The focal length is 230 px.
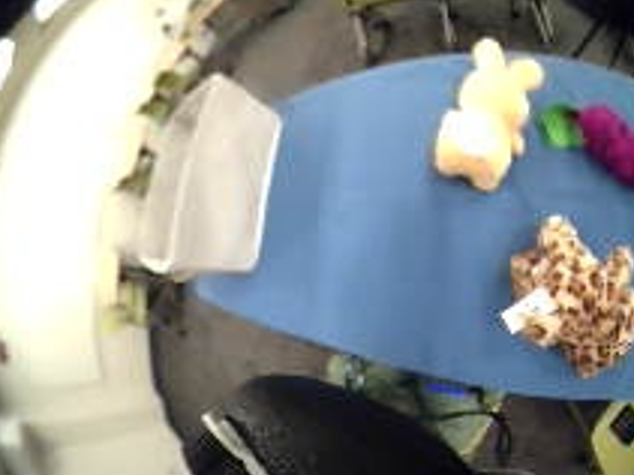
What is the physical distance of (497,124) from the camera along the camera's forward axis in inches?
6.84

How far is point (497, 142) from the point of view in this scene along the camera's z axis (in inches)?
6.82

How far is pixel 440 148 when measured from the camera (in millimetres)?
210

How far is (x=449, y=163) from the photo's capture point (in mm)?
213

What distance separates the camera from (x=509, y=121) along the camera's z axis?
0.171 meters
